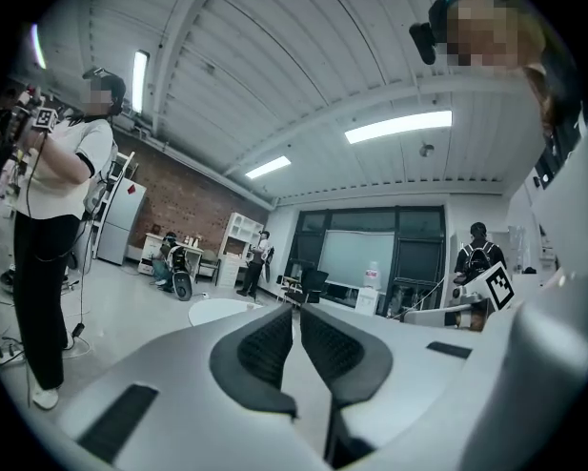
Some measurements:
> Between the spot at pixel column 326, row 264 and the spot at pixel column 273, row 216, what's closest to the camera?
the spot at pixel column 326, row 264
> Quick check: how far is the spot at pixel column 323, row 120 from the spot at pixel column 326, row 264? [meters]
approx. 2.84 meters
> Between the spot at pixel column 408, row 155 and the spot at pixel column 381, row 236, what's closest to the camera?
the spot at pixel column 408, row 155
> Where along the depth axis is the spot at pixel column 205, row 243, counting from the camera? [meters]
approx. 3.31 meters
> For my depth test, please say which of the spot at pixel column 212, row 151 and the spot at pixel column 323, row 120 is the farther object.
the spot at pixel column 212, row 151
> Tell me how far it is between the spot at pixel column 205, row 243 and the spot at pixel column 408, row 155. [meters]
approx. 4.56 meters
